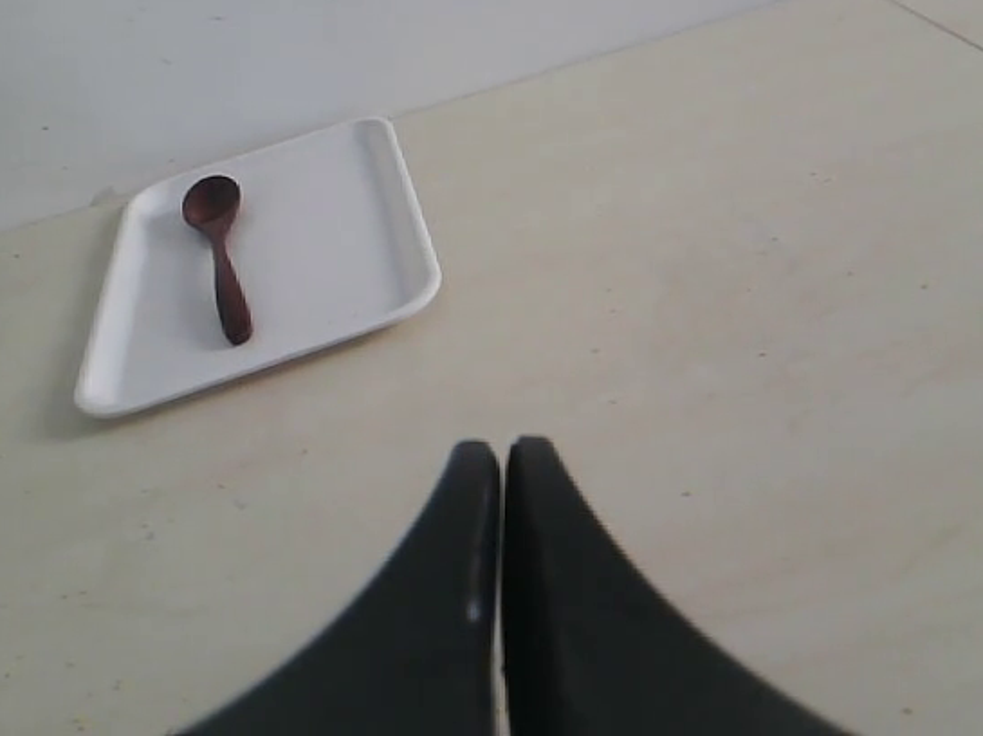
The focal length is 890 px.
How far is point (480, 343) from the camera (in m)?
0.435
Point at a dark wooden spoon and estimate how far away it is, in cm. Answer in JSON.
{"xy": [211, 202], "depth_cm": 59.6}
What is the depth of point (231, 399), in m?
0.444
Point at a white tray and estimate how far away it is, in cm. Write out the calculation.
Position in the image: (332, 249)
Opposite edges: (96, 313), (419, 206)
Size in pixels = sqrt((419 - 96)^2 + (313 - 206)^2) = 340 px
Actual size: about 19.8 cm
Depth = focal length * actual size / size in pixels = 890 * 19.8 / 340 = 51.8 cm
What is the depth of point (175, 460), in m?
0.416
